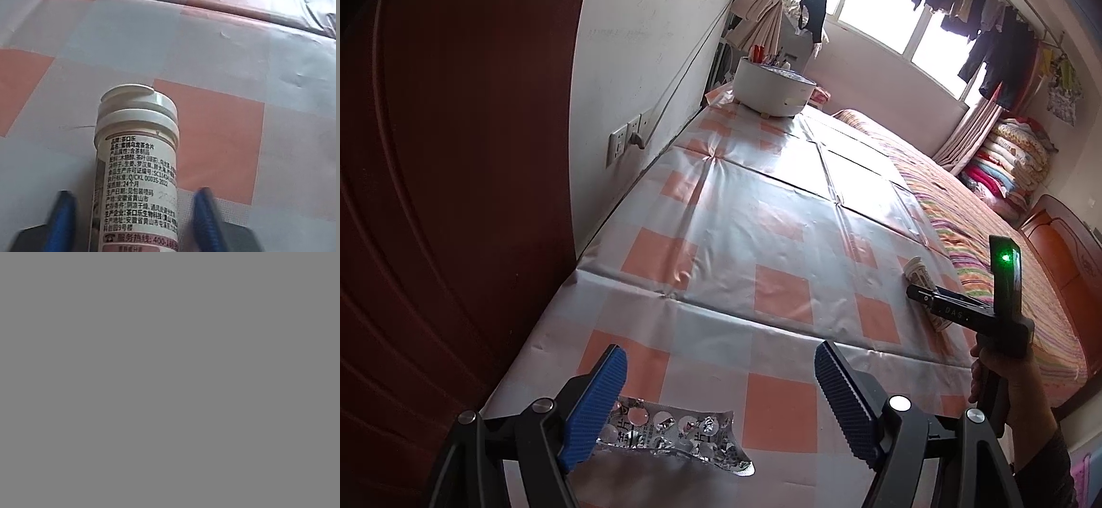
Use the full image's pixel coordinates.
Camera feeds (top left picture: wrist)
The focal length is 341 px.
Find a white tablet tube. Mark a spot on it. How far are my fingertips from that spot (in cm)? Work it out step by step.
Where the fingertips would meet: at (135, 212), depth ≈ 12.9 cm
White tablet tube: at (135, 248), depth ≈ 9.2 cm
Ahead = object depth − fingertip depth = 9.2 − 12.9 = -3.7 cm
Right of the fingertips ≈ 0.0 cm
Down from the fingertips ≈ 0.0 cm
Distance = √(ahead² + right² + down²) = √((-3.7)² + 0.0² + 0.0²) = 3.7 cm
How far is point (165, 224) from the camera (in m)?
0.099
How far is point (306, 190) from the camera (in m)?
0.128
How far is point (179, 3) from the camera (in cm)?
21.0
